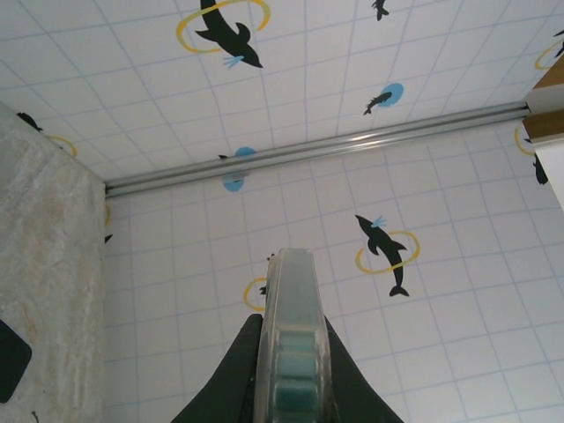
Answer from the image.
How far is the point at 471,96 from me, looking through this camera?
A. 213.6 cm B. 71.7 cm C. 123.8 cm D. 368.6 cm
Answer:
B.
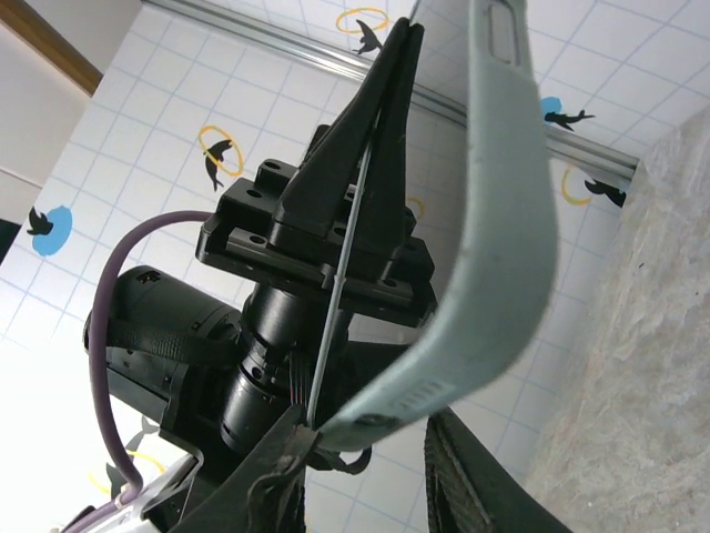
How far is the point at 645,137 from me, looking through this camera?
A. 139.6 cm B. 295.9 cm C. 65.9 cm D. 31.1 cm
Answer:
C.
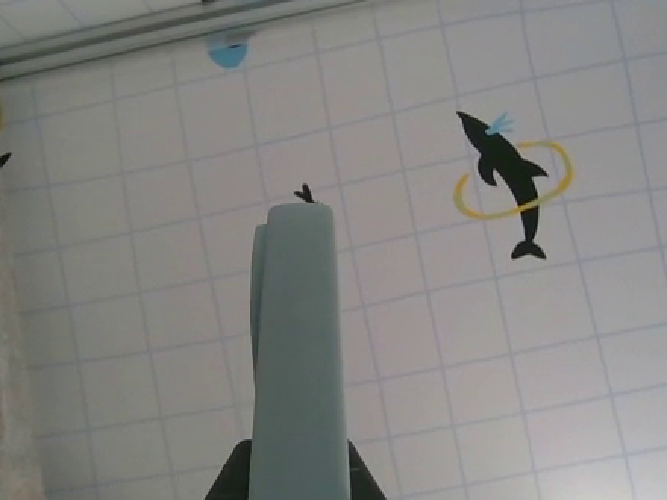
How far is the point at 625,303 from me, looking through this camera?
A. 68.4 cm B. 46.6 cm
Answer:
A.
